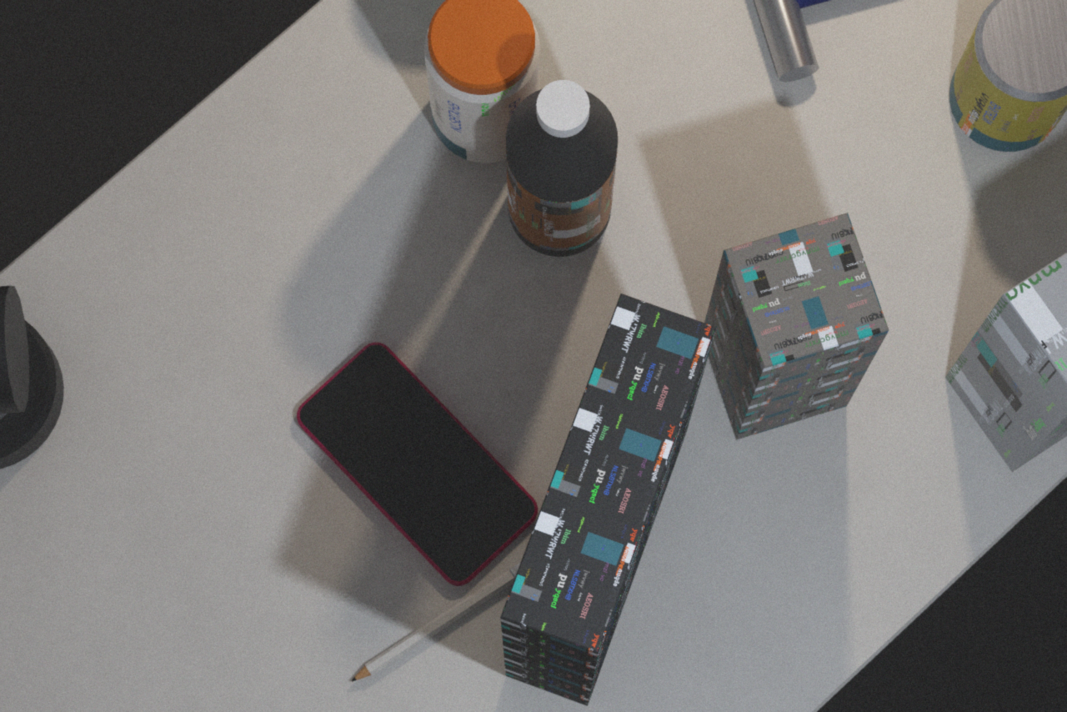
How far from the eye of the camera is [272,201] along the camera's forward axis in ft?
5.560

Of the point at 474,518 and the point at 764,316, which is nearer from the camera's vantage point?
the point at 764,316

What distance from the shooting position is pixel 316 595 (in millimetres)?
1637

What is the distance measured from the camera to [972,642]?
8.199 feet

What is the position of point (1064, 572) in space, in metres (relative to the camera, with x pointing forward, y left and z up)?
(2.514, -0.505, -0.206)

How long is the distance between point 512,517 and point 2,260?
3.566 ft

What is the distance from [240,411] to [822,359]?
1.279ft

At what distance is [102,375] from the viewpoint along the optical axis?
166.9 centimetres

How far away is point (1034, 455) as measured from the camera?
5.384 ft

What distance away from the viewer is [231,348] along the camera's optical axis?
65.86 inches

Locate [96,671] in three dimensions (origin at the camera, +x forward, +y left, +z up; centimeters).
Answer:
(162.7, 26.9, -19.4)

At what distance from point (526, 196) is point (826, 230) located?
0.198 m

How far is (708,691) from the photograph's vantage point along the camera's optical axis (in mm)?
1624

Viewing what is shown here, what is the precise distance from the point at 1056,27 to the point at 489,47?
346mm

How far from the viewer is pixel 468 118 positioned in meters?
1.610

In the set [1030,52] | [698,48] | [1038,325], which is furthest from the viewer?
[698,48]

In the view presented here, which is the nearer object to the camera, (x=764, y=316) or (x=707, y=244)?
(x=764, y=316)

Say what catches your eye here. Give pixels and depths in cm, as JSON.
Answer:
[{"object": "bottle", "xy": [560, 168], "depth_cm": 153.1}, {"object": "box", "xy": [603, 498], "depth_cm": 136.6}]
